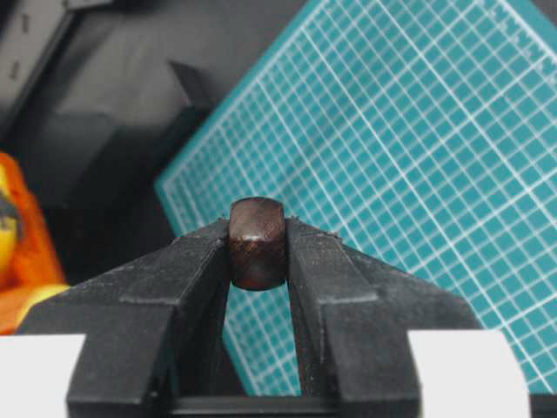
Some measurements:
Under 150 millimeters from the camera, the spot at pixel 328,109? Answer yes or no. No.
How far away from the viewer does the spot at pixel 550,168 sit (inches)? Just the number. 11
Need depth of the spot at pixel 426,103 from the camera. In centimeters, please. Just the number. 33
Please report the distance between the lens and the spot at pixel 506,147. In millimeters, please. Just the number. 296
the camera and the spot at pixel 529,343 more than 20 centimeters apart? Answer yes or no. Yes.
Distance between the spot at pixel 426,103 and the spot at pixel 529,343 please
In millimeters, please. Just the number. 145
